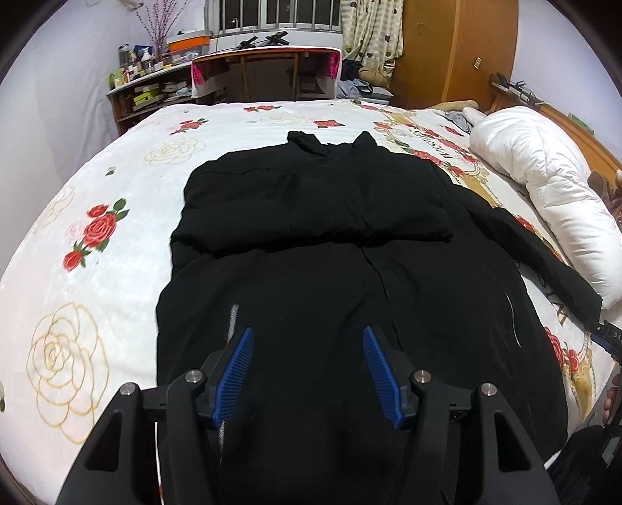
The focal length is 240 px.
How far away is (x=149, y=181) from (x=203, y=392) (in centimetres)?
53.5

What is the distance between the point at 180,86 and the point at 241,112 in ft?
3.070

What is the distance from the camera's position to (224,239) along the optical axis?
0.878 ft

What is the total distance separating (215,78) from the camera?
1.122m

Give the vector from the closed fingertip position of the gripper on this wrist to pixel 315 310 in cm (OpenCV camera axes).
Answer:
(0.8, 0.7, 9.6)

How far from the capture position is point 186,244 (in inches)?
10.66

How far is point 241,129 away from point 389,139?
0.466 m

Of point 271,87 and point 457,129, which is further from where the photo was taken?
point 271,87

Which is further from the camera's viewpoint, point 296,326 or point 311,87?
point 311,87

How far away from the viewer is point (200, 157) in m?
0.503

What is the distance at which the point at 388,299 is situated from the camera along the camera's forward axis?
0.231 metres

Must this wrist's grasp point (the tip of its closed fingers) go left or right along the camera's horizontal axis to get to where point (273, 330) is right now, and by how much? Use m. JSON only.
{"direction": "left", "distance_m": 0.031}

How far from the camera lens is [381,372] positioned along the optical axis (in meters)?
0.082

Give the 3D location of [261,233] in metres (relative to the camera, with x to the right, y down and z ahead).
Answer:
(-0.054, -0.039, 0.275)

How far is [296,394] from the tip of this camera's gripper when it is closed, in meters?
0.087

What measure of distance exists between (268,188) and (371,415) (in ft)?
0.989

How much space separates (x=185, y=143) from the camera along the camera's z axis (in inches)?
22.22

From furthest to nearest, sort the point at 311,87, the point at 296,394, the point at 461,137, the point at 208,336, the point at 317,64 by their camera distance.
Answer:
the point at 311,87 > the point at 317,64 > the point at 461,137 > the point at 208,336 > the point at 296,394

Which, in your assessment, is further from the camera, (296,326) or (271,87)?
(271,87)

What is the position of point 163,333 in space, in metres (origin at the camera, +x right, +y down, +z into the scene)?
(-0.141, 0.065, 0.198)

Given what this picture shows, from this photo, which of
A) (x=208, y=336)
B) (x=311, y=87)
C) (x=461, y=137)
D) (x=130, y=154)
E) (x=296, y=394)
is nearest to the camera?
(x=296, y=394)

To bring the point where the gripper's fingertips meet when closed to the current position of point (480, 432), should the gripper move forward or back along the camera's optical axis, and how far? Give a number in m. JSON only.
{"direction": "back", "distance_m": 0.087}

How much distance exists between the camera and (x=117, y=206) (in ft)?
1.176

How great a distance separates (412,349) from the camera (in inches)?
7.55

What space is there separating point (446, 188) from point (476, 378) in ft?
1.106

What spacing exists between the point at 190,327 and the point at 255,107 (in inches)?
38.38

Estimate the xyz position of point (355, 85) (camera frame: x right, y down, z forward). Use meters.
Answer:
(0.327, -1.237, 1.259)
